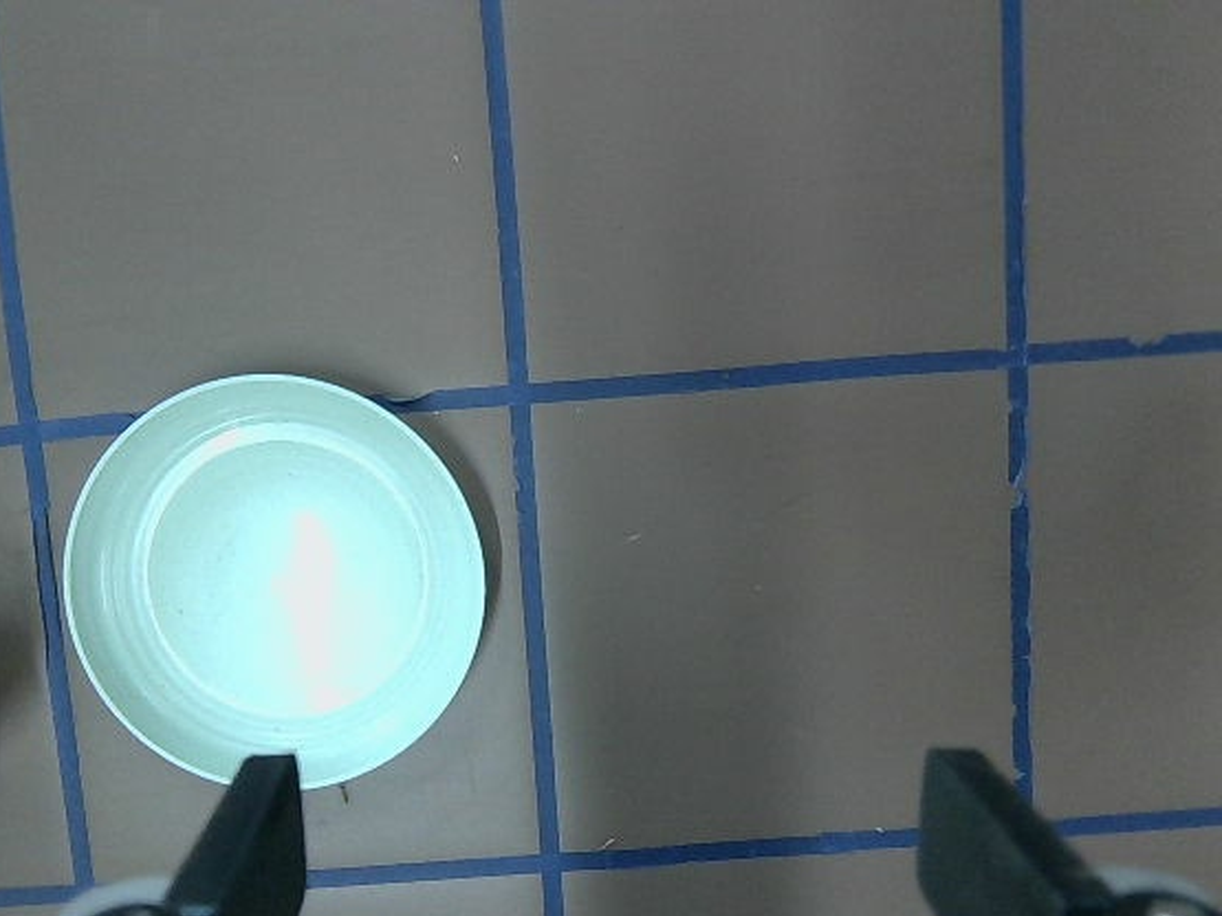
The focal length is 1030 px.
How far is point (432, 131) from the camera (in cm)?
48.1
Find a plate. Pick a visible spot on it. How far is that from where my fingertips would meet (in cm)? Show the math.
Where the fingertips would meet: pixel (610, 775), depth ≈ 15.9 cm
Plate: pixel (276, 562), depth ≈ 49.9 cm
Ahead = object depth - fingertip depth = 49.9 - 15.9 = 34.0 cm
Right of the fingertips ≈ -13.7 cm
Down from the fingertips ≈ -2.1 cm
Distance = sqrt(ahead^2 + right^2 + down^2) = sqrt(34.0^2 + (-13.7)^2 + (-2.1)^2) = 36.7 cm
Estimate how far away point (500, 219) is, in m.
0.48
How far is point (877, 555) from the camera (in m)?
0.50
